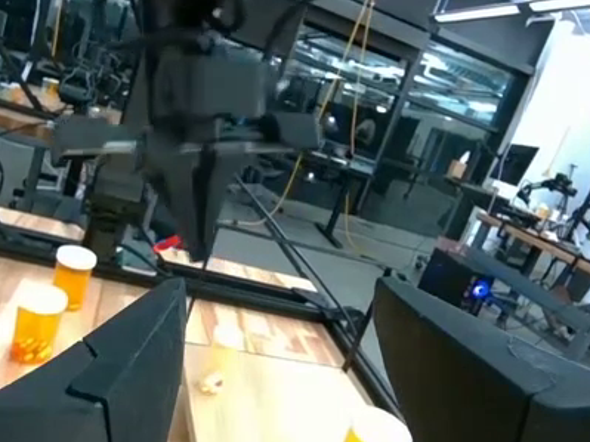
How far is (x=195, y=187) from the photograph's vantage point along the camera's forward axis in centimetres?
32.6

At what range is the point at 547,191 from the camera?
3.686 metres

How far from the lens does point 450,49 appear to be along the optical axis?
492.8cm

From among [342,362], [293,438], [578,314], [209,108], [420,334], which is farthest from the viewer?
[578,314]

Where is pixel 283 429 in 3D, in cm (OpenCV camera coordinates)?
(-1.1, 18.3, 42.1)

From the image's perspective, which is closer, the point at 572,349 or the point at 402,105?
the point at 572,349

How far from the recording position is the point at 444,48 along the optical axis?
4.912 meters

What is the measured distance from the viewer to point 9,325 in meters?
0.482

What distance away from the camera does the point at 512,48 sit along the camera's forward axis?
16.430 feet

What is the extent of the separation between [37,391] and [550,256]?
4041 mm

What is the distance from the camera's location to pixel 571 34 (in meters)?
4.902

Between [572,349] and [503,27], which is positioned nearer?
[572,349]

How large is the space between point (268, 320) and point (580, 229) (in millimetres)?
3386

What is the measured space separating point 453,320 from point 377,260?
15.605 feet

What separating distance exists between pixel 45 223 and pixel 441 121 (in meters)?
4.855

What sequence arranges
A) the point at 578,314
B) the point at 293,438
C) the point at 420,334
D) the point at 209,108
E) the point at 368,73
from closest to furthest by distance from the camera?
the point at 420,334, the point at 209,108, the point at 293,438, the point at 578,314, the point at 368,73

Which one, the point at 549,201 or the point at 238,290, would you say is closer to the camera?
the point at 238,290

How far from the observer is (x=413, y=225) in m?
5.305

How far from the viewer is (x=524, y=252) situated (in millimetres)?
3788

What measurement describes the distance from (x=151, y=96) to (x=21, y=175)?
2.432 meters

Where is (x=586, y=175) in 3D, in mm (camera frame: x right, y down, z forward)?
(2225, -354, 3912)

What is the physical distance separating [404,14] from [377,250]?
2339 mm

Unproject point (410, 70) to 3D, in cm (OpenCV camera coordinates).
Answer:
(113.1, -150.4, 491.2)
